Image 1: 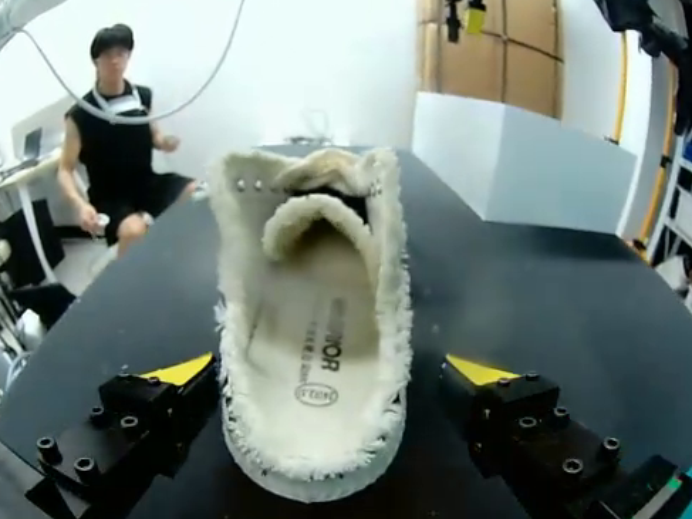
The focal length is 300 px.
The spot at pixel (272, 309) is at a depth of 14 centimetres.
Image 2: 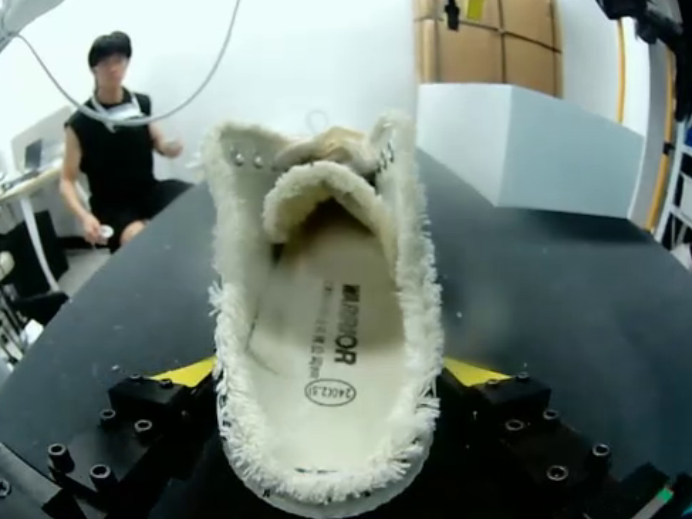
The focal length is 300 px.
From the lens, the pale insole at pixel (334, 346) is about 11 centimetres away.
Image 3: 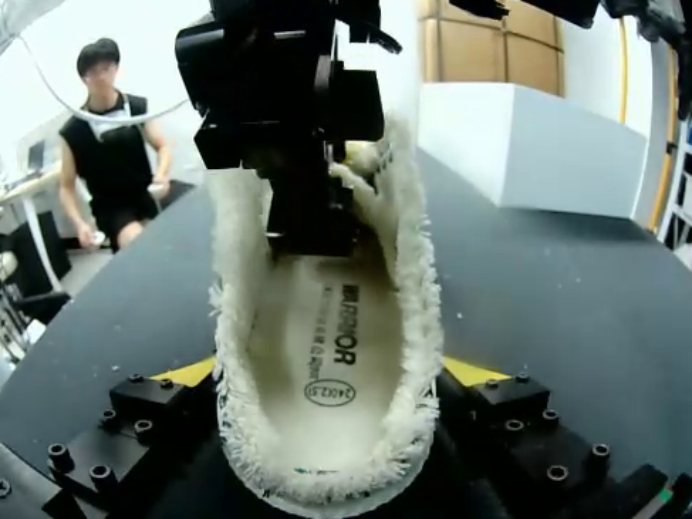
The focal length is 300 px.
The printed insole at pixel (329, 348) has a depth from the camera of 11 centimetres.
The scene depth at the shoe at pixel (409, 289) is 9 centimetres.
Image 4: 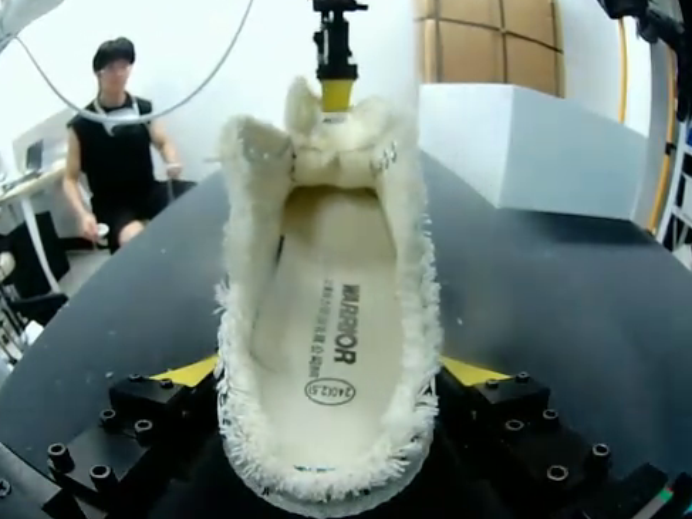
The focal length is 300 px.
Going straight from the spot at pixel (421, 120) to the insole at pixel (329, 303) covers 57 centimetres.
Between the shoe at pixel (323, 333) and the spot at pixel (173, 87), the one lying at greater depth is the spot at pixel (173, 87).
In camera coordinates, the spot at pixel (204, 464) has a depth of 8 centimetres.
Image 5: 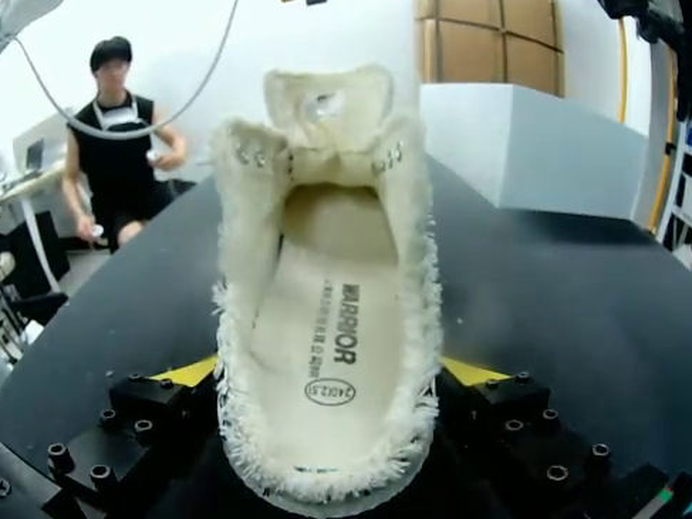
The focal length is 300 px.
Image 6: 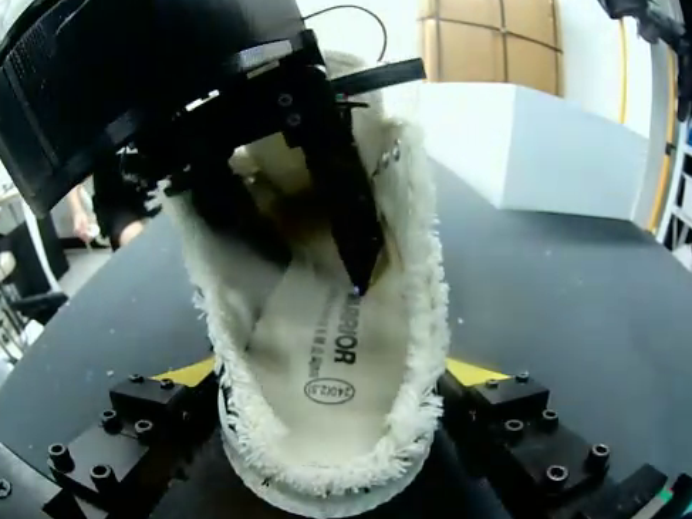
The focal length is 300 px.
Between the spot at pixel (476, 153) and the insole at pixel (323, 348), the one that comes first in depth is the insole at pixel (323, 348).
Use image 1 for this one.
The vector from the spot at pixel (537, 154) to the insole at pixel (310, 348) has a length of 33 centimetres.
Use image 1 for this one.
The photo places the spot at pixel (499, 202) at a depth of 32 centimetres.
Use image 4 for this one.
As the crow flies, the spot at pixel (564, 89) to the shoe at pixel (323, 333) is 179 centimetres.
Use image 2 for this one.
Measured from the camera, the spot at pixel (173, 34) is 104 centimetres away.
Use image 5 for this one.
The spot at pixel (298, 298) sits 13 centimetres from the camera.
